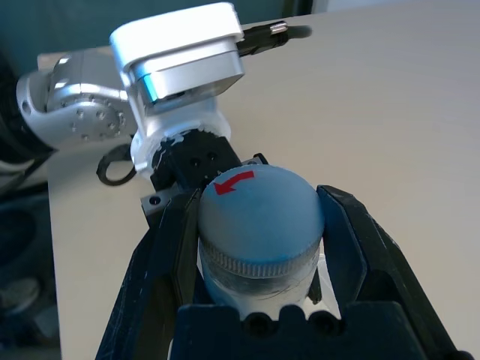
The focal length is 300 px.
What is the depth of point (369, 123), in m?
0.425
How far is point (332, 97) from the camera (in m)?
0.470
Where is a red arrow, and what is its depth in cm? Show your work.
Position in the image: (223, 187)
Endpoints: (216, 190), (254, 175)
Apparent size = sqrt((254 - 216)^2 + (190 - 175)^2) = 41 px
Physical size ≈ 1.8 cm
Depth = focal length * physical size / apparent size = 300 * 1.8 / 41 = 13.2 cm
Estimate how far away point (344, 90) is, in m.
0.486
